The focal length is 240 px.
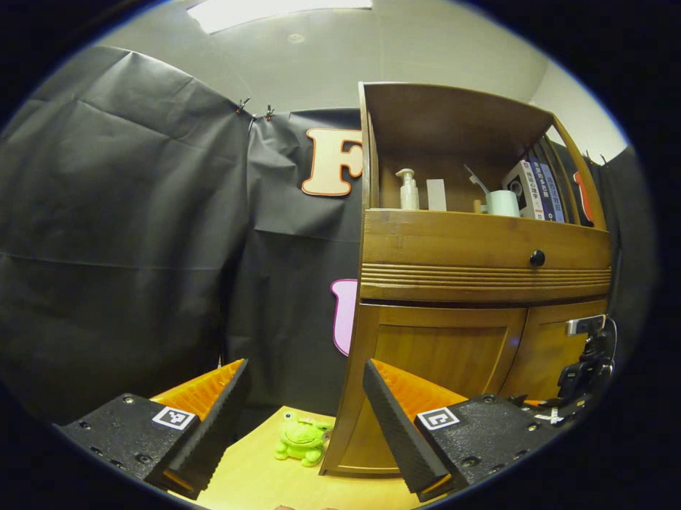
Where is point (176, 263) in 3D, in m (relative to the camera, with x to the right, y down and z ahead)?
(-0.375, 0.022, 0.438)

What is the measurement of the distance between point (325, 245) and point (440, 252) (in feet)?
1.554

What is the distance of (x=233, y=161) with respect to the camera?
2.188ft

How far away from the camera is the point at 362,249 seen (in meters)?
0.341

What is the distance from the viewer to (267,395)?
68.9 centimetres

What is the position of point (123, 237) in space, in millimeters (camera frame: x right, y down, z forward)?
(-435, -43, 316)

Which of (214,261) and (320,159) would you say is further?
(320,159)

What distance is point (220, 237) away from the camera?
0.571 m

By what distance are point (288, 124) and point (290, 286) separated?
77.4 centimetres

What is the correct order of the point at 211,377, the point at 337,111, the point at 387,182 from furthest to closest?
the point at 337,111
the point at 387,182
the point at 211,377

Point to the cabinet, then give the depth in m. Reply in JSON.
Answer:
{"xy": [476, 268], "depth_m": 0.296}

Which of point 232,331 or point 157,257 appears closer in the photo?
point 157,257

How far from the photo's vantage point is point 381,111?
558 mm

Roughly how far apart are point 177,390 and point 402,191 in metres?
0.631

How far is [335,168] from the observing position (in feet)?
2.706

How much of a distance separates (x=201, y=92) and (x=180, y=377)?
101.7cm

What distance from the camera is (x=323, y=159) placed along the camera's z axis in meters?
0.831

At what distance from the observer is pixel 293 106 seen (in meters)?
1.005
